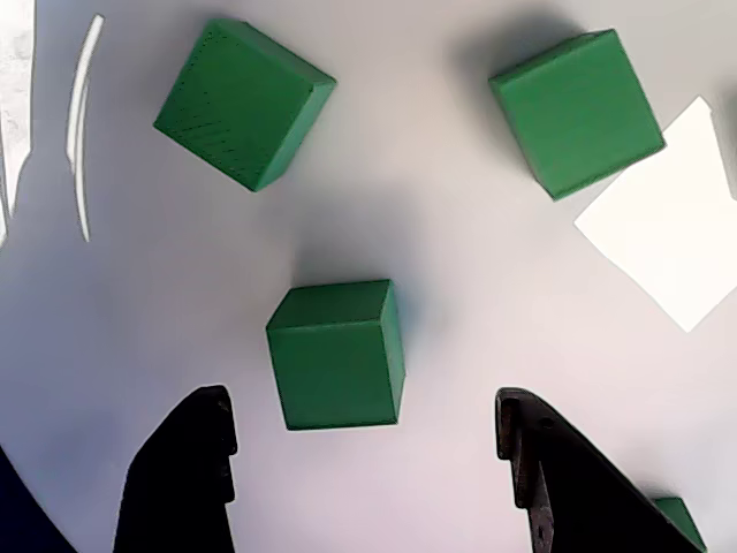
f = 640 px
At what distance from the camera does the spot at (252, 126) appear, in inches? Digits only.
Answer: 3.7
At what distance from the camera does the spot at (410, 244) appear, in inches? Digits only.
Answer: 4.6
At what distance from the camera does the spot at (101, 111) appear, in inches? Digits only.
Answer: 4.4
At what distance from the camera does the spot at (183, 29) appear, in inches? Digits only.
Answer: 4.2
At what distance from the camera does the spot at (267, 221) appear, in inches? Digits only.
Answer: 4.6
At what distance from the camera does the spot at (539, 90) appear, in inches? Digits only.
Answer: 3.7
